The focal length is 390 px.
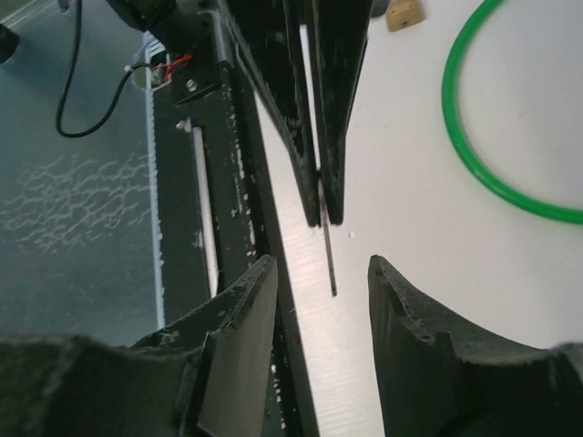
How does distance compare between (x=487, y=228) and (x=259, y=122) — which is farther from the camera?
(x=259, y=122)

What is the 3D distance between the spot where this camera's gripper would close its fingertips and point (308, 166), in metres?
0.04

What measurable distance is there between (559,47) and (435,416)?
404 millimetres

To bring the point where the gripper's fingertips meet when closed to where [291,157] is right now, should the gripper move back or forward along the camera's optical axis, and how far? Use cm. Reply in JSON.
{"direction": "back", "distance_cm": 2.2}

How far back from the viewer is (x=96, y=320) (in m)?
0.47

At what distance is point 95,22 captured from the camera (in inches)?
27.02

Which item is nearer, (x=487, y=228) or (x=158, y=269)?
(x=487, y=228)

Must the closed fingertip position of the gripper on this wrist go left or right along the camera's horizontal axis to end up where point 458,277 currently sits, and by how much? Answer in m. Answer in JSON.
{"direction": "right", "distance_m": 0.128}

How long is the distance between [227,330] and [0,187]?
71.5cm

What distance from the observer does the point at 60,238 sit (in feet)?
1.79

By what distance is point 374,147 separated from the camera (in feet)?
1.28

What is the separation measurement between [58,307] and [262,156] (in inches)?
12.42

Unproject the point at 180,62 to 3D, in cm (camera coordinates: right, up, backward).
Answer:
(-14.8, 21.1, -54.4)

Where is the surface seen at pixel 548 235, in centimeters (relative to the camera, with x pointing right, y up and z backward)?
(20.7, -1.4, -29.7)

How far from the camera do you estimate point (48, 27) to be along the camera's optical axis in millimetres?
748

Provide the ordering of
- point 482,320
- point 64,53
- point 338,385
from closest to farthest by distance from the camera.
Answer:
point 482,320, point 338,385, point 64,53

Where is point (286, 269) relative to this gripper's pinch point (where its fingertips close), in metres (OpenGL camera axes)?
(-0.016, -0.033, -0.245)

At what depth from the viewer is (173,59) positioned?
0.55m

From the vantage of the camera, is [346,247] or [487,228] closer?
[487,228]

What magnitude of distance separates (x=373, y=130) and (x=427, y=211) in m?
0.10

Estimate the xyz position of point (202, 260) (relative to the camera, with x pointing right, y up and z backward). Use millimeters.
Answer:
(-94, -45, -433)

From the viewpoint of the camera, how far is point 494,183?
1.050ft

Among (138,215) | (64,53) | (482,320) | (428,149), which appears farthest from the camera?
(64,53)

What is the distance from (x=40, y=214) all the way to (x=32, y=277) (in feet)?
0.30

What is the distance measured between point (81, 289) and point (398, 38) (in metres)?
0.47

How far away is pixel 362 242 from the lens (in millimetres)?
365

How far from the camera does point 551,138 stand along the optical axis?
0.32 metres
